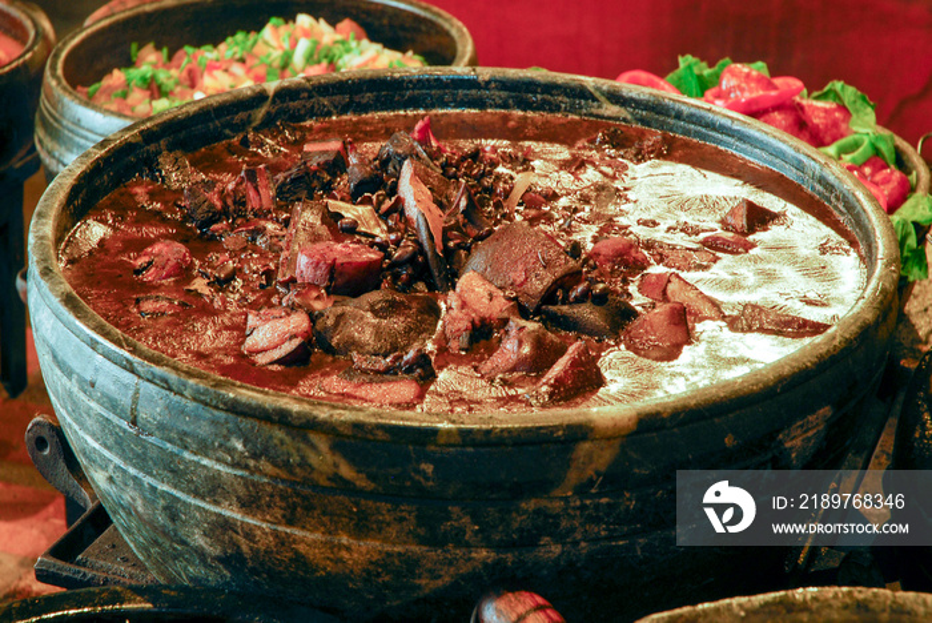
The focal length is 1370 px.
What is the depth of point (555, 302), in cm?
68.4
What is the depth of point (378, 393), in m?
0.613
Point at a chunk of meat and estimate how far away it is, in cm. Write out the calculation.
Position in the image: (377, 324)
Endpoints: (314, 333), (440, 314)
Size in pixels = √((440 − 314)² + (333 − 314)²) = 127 px
Actual size ≈ 6.0 cm
Depth = focal length × actual size ÷ size in pixels = 1370 × 6.0 ÷ 127 = 64.7 cm
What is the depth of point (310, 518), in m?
0.566
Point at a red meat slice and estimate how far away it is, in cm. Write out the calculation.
Position in the image: (523, 262)
Endpoints: (473, 250), (579, 276)
Size in pixels = √((579 − 473)² + (276 − 250)²) = 109 px
Actual size ≈ 5.5 cm
Depth = focal length × actual size ÷ size in pixels = 1370 × 5.5 ÷ 109 = 69.1 cm
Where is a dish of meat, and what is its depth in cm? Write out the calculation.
Position in the image: (466, 260)
Endpoints: (60, 253), (859, 266)
Size in pixels = √((859 − 60)² + (266 − 253)²) = 799 px
Actual size ≈ 41.2 cm
Depth = focal length × actual size ÷ size in pixels = 1370 × 41.2 ÷ 799 = 70.6 cm
